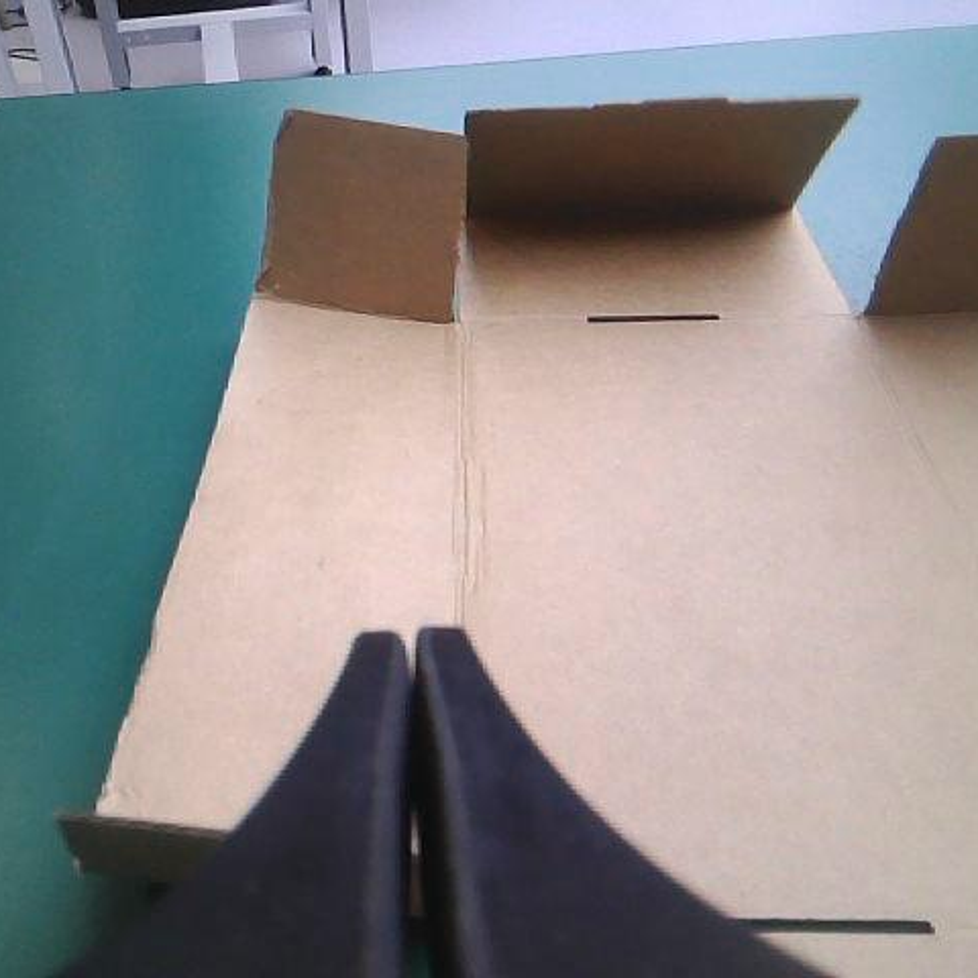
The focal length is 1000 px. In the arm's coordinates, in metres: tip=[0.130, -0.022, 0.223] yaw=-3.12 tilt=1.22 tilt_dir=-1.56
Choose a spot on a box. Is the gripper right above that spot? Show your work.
Box: pixel (734, 524)
Spot straight below the gripper: below the image
Offset right in the image ≈ 0.126 m
Offset up in the image ≈ 0.188 m
Image right, in the arm's axes = (cos(yaw), sin(yaw)) = (cos(-3.12), sin(-3.12)) = (-1.000, -0.022)
Image up, in the arm's axes = (-sin(yaw), cos(yaw)) = (0.022, -1.000)
Move = offset right × image right + offset up × image up = 0.126 × (-1.000, -0.022) + 0.188 × (0.022, -1.000) = (-0.122, -0.191) m
Goal = tip + move = (0.130, -0.022) + (-0.122, -0.191) = (0.008, -0.213) m
Length of the move = √((-0.122)² + (-0.191)²) = 0.227 m
Lined up (within 0.02 m)? 0.227 ≥ 0.02, so no
